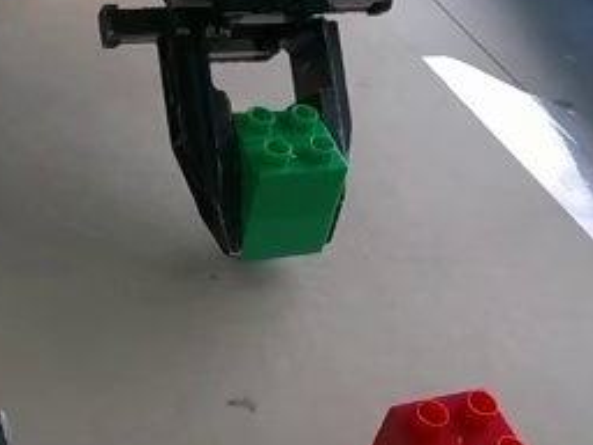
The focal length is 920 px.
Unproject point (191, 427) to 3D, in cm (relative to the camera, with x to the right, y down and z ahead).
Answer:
(-2.9, 5.8, 25.0)

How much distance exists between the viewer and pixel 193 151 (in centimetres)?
28.3

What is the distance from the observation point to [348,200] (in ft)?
1.115

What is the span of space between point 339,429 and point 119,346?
0.069m

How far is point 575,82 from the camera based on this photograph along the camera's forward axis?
449 millimetres

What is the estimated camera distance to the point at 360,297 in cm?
30.3

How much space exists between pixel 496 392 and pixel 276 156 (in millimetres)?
100

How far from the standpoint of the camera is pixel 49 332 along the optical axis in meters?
0.265

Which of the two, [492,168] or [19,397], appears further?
[492,168]

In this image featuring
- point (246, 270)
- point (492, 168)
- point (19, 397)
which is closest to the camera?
point (19, 397)

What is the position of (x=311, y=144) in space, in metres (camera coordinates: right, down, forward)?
(0.004, -0.023, 0.283)

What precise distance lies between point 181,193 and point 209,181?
0.143ft

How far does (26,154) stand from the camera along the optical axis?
322 millimetres

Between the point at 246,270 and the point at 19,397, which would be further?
the point at 246,270

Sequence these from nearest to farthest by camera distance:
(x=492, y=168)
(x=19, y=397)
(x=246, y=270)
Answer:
1. (x=19, y=397)
2. (x=246, y=270)
3. (x=492, y=168)

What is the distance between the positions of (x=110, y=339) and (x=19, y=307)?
0.096 ft

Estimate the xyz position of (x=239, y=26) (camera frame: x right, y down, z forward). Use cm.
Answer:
(-1.8, -5.9, 29.0)

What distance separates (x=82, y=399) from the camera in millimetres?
249

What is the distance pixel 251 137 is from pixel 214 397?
0.079 meters

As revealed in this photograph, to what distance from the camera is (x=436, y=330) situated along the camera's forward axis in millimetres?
299

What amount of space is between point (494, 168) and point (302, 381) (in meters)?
0.150

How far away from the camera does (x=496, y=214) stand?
0.354m
